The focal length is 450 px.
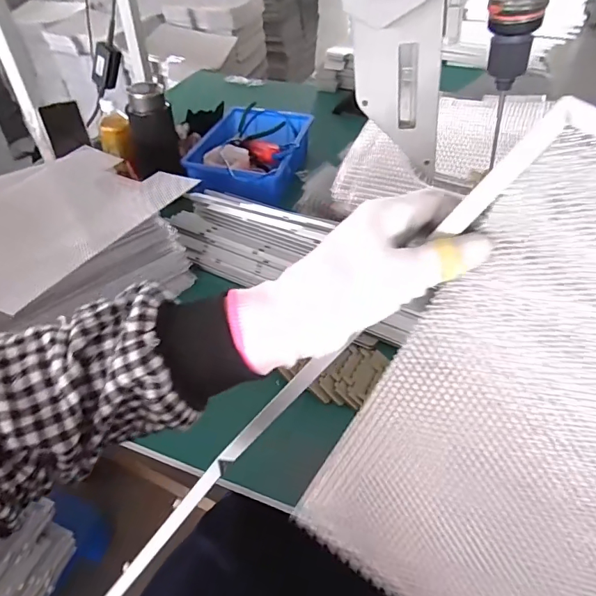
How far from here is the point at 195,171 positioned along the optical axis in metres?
0.903

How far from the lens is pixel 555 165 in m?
0.245

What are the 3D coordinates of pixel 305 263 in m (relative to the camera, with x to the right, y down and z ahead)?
(0.004, -0.019, 0.245)

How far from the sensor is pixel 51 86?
1838 mm

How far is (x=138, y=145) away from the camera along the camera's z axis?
86.9 cm

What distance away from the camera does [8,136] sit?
6.844ft

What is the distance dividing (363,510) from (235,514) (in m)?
0.313

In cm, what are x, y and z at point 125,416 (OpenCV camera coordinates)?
(-9.8, 6.8, 25.3)

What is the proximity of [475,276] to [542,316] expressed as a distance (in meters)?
0.045

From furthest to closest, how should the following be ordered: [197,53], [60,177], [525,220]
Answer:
1. [197,53]
2. [60,177]
3. [525,220]

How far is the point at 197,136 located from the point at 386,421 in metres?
0.876

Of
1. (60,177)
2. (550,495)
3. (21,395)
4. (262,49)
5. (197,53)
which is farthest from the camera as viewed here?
(262,49)

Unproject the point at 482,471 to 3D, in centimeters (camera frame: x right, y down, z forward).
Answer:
(12.3, 11.6, 30.1)

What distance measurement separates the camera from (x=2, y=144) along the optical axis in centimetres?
205.2

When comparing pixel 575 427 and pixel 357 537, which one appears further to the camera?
pixel 357 537

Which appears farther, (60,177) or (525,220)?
(60,177)

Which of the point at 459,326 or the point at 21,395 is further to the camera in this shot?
the point at 459,326

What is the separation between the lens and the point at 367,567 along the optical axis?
0.346 meters

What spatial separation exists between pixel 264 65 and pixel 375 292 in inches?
86.74

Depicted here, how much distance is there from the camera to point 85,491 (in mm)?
1033

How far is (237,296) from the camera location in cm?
24.0

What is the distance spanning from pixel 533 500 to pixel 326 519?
151 millimetres

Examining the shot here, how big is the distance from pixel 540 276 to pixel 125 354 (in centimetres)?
23.9
